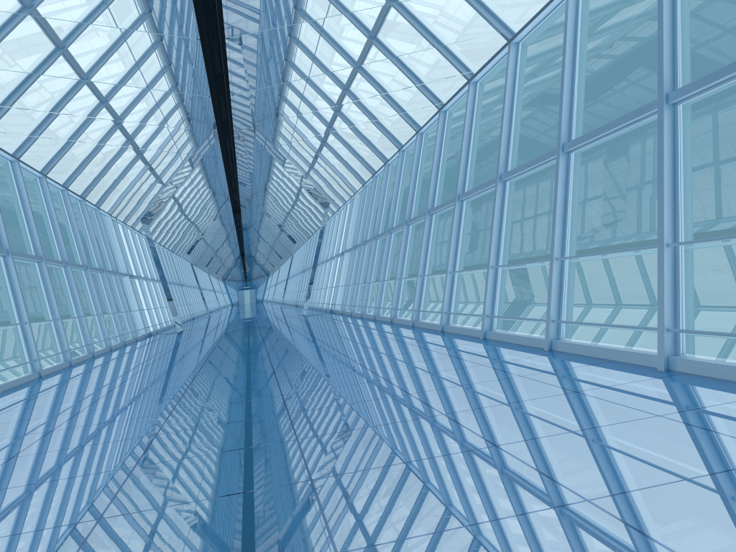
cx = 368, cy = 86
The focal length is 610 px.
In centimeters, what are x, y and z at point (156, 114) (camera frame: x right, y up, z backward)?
(-325, -43, -934)

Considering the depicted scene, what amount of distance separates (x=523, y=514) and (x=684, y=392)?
226 centimetres

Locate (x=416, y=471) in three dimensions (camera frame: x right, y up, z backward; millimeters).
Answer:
(242, -1920, -3031)

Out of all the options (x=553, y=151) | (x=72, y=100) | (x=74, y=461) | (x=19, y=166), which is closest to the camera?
(x=74, y=461)

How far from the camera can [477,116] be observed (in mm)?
35818

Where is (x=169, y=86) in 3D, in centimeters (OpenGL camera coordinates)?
(-260, 0, -800)

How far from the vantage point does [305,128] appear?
11.5m

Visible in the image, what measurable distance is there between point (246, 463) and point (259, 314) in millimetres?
31590

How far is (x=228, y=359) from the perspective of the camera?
390 inches

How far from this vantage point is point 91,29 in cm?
642

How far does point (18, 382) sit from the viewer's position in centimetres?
983

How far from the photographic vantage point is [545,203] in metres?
34.4

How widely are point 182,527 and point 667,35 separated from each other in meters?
5.46

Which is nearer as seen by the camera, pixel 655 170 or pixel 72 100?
pixel 72 100

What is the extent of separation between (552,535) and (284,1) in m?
4.85

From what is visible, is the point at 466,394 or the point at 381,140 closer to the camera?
the point at 466,394

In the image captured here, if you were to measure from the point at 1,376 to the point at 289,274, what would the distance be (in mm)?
21007

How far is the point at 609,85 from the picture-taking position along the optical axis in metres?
43.8

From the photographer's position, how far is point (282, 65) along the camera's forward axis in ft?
25.6

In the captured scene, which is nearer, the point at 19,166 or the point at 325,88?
the point at 325,88

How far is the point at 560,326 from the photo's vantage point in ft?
22.1

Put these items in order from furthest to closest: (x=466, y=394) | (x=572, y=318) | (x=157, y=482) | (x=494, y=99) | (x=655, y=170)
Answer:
(x=655, y=170) > (x=494, y=99) > (x=572, y=318) > (x=466, y=394) > (x=157, y=482)

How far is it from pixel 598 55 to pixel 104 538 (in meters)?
46.2
